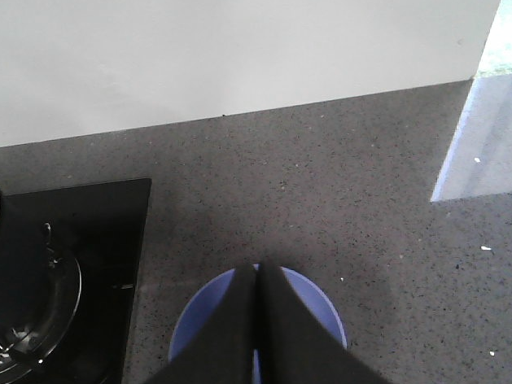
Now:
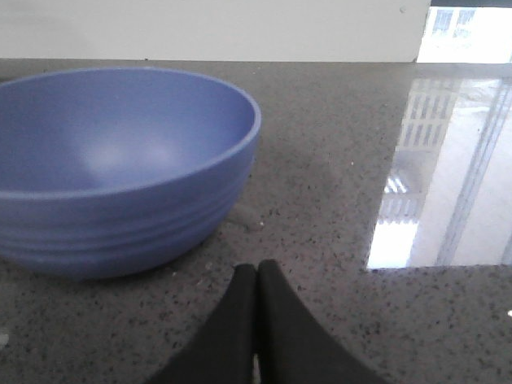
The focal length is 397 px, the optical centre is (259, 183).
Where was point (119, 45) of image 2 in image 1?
[200, 110]
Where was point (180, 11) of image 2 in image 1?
[247, 79]
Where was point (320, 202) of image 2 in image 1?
[384, 329]
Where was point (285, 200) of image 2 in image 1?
[360, 328]
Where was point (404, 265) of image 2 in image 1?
out of view
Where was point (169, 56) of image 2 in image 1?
[242, 110]
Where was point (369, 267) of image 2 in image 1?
out of view
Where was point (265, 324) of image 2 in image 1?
on the gripper
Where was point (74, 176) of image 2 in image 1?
hidden
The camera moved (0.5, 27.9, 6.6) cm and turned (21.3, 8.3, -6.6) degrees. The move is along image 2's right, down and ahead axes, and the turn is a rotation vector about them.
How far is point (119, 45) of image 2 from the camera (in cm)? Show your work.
Same point in image 1: (200, 110)
Lens distortion: small
Corrected for the turn = (200, 110) rotated by (-21.3, -8.3, 6.6) degrees = (140, 249)
Parallax in y = 249 - 45 = 204 px
Pixels from centre = 249 - 183 = 66 px
Depth = (focal length * move down - pixels from centre * move ahead) / parallax = (397 * 27.9 - 66 * 6.6) / 204 = (11076.3 - 435.6) / 204 = 10640.7 / 204 = 52.2 cm
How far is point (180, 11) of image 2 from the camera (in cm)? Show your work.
Same point in image 1: (247, 79)
Lens distortion: small
Corrected for the turn = (247, 79) rotated by (-21.3, -8.3, 6.6) degrees = (193, 225)
Parallax in y = 225 - 11 = 214 px
Pixels from centre = 225 - 183 = 42 px
Depth = (focal length * move down - pixels from centre * move ahead) / parallax = (397 * 27.9 - 42 * 6.6) / 214 = (11076.3 - 277.2) / 214 = 10799.1 / 214 = 50.5 cm
